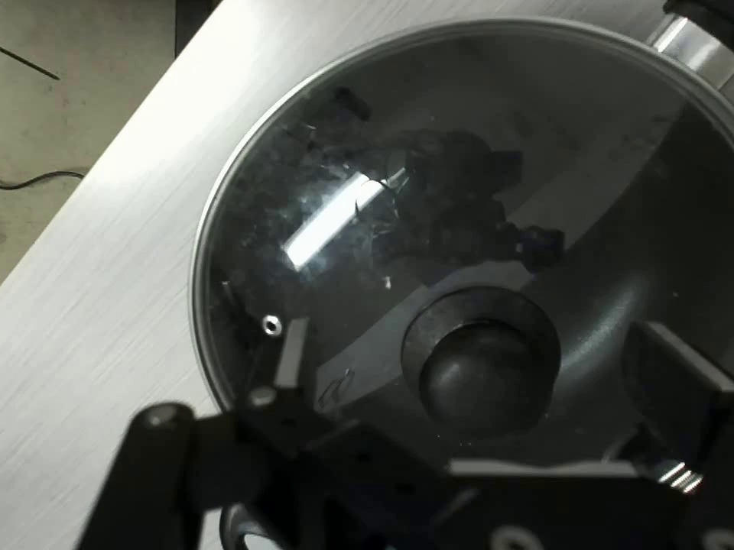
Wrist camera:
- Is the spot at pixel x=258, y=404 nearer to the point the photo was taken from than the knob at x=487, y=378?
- yes
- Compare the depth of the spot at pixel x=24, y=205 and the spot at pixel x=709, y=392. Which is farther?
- the spot at pixel x=24, y=205
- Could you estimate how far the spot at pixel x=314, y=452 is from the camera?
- 9.2cm
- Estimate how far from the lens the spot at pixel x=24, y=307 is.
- 39.4cm
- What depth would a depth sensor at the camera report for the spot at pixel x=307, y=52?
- 31.2cm
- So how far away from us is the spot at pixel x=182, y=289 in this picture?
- 37.8cm
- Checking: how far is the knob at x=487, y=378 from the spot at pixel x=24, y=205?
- 158.1cm
